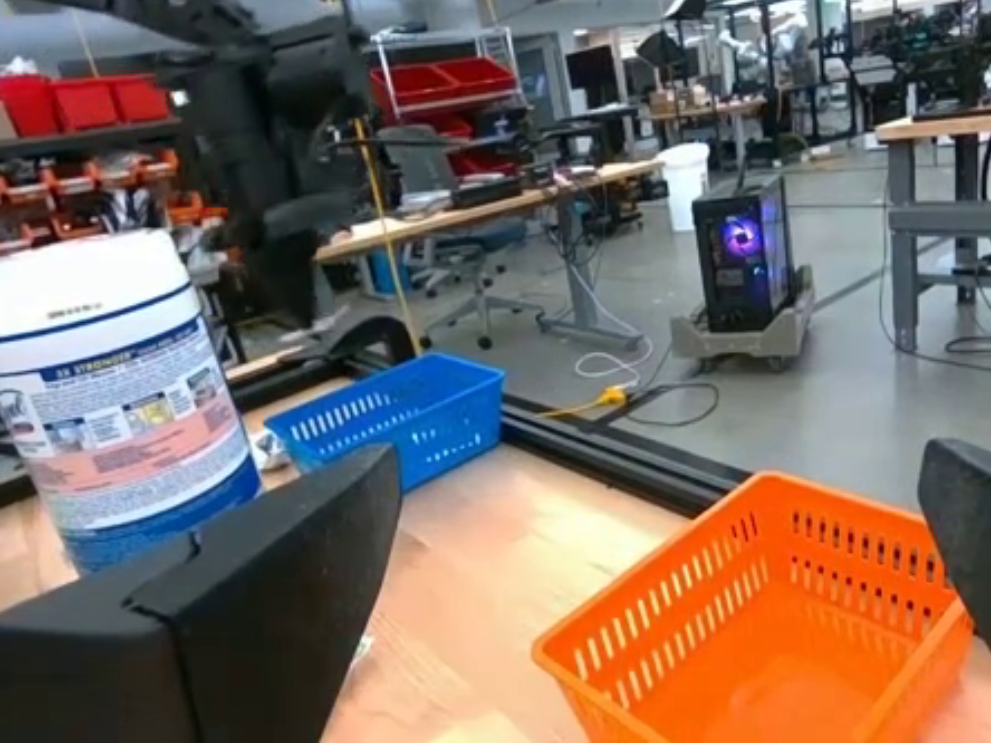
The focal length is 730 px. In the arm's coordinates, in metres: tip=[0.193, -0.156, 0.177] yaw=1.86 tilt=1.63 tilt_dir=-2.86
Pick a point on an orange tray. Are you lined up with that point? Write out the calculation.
Orange tray: at (764, 612)
Spot straight below the gripper: below the image
Gap right in the image ≈ 0.041 m
Gap up in the image ≈ 0.192 m
Image right, in the arm's axes = (cos(yaw), sin(yaw)) = (cos(1.86), sin(1.86)) = (-0.285, 0.958)
Image up, in the arm's axes = (-sin(yaw), cos(yaw)) = (-0.958, -0.285)
Move = gap right * image right + gap up * image up = 0.041 * (-0.285, 0.958) + 0.192 * (-0.958, -0.285) = (-0.196, -0.015) m
New position = tip + move = (0.193, -0.156) + (-0.196, -0.015) = (-0.003, -0.171) m
Length of the move = sqrt((-0.196)^2 + (-0.015)^2) = 0.197 m
Lined up (within 0.02 m)? 0.197 >= 0.02, so no
